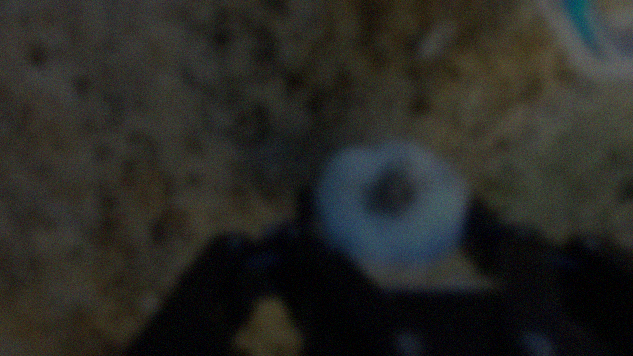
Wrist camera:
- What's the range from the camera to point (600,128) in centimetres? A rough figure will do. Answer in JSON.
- {"estimate_cm": 18}
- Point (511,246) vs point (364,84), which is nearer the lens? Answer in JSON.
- {"estimate": "point (511,246)"}
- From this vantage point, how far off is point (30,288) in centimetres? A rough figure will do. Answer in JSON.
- {"estimate_cm": 25}
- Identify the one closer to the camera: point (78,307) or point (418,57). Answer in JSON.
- {"estimate": "point (418,57)"}
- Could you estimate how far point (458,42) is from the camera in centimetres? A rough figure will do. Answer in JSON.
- {"estimate_cm": 16}
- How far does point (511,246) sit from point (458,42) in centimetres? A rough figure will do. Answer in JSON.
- {"estimate_cm": 9}
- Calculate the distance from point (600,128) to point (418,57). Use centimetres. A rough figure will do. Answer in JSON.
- {"estimate_cm": 10}
